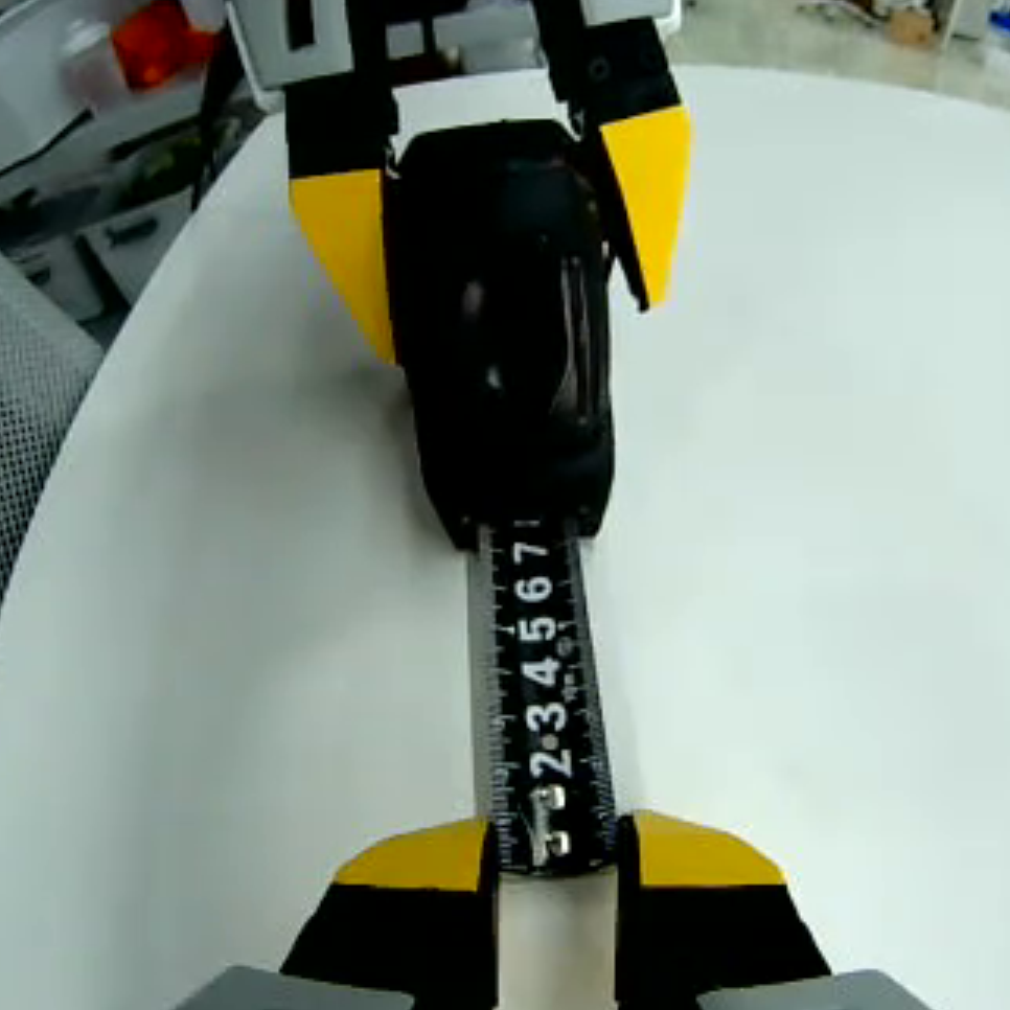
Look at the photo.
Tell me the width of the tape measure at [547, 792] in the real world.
2.4 cm.

